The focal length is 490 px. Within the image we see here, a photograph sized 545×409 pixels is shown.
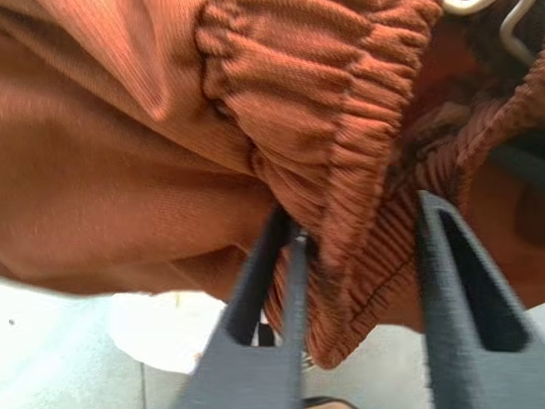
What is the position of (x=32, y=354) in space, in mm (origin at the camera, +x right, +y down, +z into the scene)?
(-424, 268, 887)

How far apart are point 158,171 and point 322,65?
7.0 cm

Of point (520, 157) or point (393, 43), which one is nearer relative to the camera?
point (393, 43)

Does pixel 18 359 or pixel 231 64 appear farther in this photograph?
pixel 18 359

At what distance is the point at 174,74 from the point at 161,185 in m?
0.044

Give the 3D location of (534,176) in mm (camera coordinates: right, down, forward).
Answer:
(110, -12, 193)

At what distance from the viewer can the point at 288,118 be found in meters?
0.119

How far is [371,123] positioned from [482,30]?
0.269 feet

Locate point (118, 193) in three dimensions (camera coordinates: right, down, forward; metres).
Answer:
(-0.050, -0.003, 0.165)

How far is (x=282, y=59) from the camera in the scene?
0.117 m

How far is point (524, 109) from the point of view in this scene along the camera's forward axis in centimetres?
15.0

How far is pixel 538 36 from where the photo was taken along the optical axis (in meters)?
0.151

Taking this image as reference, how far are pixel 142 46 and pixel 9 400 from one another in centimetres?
92.3

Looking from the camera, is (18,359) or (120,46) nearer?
(120,46)

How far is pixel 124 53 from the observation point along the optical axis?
131 millimetres

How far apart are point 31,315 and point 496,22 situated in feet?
3.084

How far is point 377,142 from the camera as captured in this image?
0.115 meters

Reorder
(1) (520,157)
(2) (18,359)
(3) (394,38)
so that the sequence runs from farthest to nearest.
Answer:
(2) (18,359)
(1) (520,157)
(3) (394,38)

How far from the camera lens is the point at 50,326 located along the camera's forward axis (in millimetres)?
905

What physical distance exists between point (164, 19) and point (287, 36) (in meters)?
0.031

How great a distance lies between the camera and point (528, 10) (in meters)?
0.147

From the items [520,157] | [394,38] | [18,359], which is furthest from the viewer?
[18,359]

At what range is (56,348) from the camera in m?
0.897
